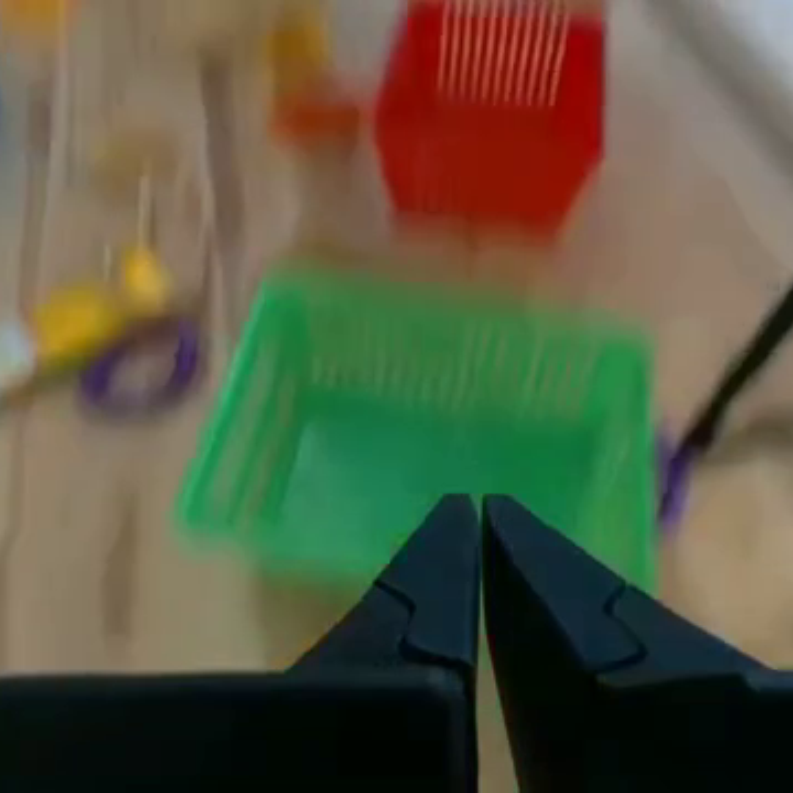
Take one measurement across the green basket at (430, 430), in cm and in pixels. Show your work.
Real size ≈ 15.3 cm
Opposite edges: (212, 415), (656, 452)
Size in the image = sqrt((656 - 212)^2 + (452 - 415)^2) = 446 px
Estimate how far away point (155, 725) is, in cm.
3.5
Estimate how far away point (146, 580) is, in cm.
27.1
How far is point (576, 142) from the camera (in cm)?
33.4
